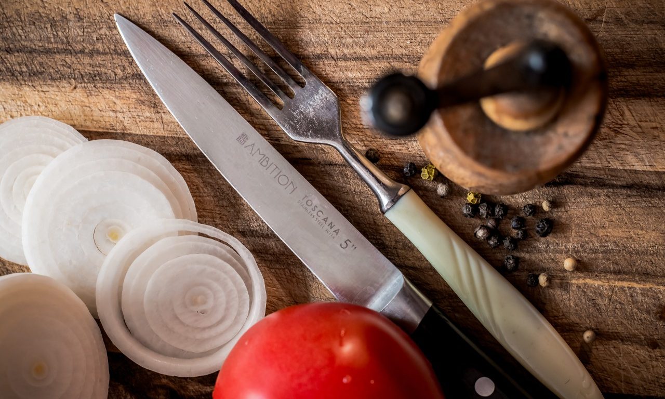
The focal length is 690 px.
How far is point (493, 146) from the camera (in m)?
0.165
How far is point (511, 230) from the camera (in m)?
0.226
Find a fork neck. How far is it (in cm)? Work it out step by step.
Position in the image: (372, 175)
Opposite edges: (336, 142), (397, 201)
Apparent size = √((397 − 336)² + (201 − 142)²) = 85 px
True size ≈ 2.7 cm
Depth = focal length × true size / apparent size = 690 × 2.7 / 85 = 21.9 cm
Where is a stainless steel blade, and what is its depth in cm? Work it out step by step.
Position in the image: (266, 180)
Opposite edges: (115, 17), (421, 315)
Apparent size = √((421 − 115)² + (315 − 17)²) = 427 px
True size ≈ 13.7 cm
Depth = focal length × true size / apparent size = 690 × 13.7 / 427 = 22.1 cm
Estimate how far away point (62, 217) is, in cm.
21.9
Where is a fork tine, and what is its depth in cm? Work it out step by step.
Position in the image: (230, 68)
Opposite edges: (171, 14), (275, 111)
Apparent size = √((275 − 171)² + (111 − 14)²) = 142 px
True size ≈ 4.6 cm
Depth = focal length × true size / apparent size = 690 × 4.6 / 142 = 22.4 cm
